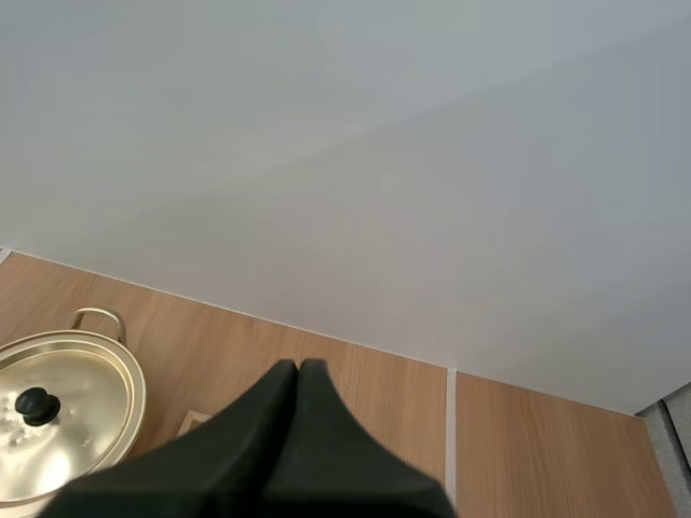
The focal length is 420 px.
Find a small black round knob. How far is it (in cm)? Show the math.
Pixel: (39, 407)
Endpoints: (23, 392), (51, 420)
Apparent size = √((51 - 23)² + (420 - 392)²) = 40 px
True size ≈ 3.3 cm
Depth = focal length × true size / apparent size = 420 × 3.3 / 40 = 34.6 cm
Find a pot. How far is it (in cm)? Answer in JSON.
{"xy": [72, 387], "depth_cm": 38.3}
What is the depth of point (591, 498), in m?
0.47
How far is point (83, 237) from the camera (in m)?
0.51
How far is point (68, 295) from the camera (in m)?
0.53
